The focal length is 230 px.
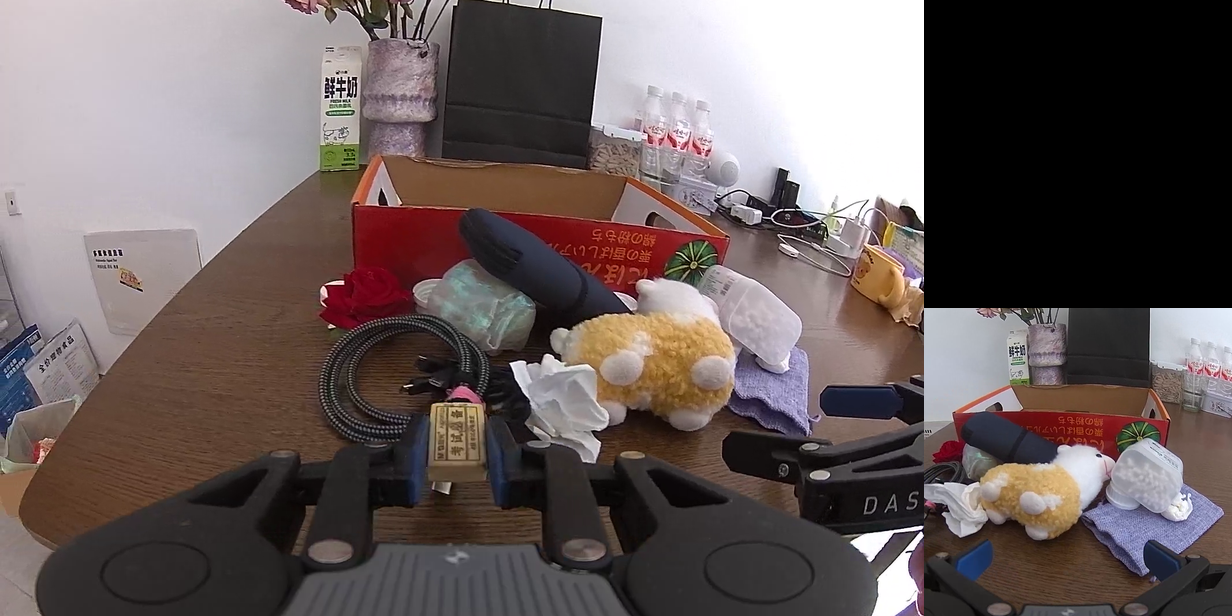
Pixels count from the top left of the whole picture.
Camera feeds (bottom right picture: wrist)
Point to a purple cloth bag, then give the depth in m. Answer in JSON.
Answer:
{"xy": [1150, 529], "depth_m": 0.205}

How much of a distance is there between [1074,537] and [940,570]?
0.153m

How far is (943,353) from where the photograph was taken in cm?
88.9

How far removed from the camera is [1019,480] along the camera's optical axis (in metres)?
0.196

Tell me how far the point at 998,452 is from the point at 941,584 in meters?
0.201

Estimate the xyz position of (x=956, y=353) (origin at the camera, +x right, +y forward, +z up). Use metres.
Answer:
(-0.541, 0.878, 0.511)

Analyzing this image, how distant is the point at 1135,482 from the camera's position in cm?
21.5

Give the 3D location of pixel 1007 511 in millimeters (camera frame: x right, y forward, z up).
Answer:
(-63, 200, -44)

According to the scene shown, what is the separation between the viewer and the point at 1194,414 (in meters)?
0.588

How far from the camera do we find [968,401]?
0.985 m

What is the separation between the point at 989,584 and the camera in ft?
0.521

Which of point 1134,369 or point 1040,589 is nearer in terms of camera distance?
point 1040,589

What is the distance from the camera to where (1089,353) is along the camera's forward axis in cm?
67.0

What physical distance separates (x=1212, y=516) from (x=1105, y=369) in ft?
1.894

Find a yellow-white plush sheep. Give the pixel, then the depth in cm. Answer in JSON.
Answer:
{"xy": [1043, 491], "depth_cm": 17.8}

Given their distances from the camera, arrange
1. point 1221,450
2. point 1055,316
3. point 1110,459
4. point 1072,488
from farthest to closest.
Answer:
point 1055,316 > point 1221,450 > point 1110,459 > point 1072,488

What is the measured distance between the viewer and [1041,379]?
754 mm

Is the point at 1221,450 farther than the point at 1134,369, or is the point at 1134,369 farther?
the point at 1134,369

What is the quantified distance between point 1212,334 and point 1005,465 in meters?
0.799
